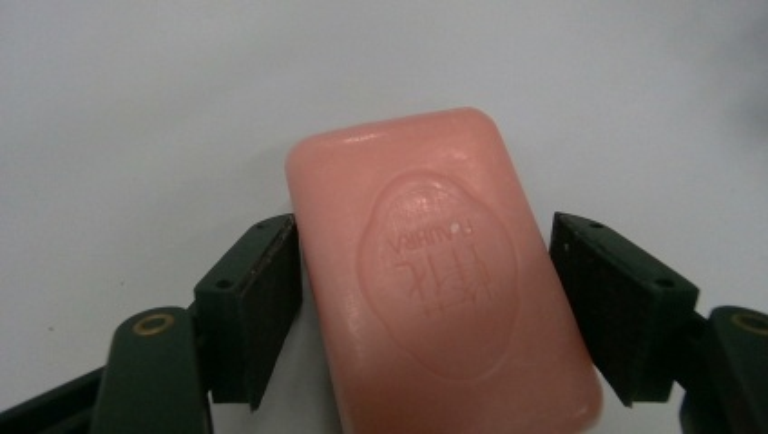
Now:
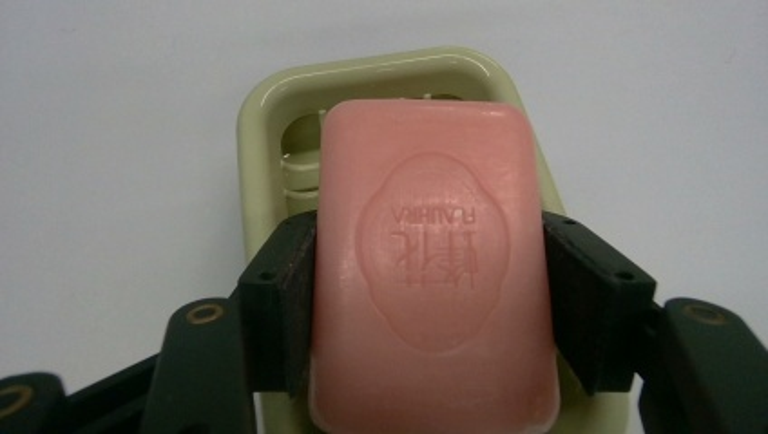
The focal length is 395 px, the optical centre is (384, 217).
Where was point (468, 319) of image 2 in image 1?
moved
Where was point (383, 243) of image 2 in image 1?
moved
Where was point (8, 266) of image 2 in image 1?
out of view
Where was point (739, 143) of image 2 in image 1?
out of view
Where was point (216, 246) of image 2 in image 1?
out of view
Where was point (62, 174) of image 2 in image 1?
out of view
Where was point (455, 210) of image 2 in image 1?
moved
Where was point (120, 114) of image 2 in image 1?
out of view
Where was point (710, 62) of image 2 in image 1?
out of view
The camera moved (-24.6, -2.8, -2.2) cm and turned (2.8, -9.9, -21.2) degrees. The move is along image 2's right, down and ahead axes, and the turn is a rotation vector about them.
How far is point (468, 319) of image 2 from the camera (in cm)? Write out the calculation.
Same point in image 1: it moved, so can't triangulate
Depth ≈ 7.0 cm
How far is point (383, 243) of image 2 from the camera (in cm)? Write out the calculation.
Same point in image 1: it moved, so can't triangulate
Depth ≈ 7.2 cm
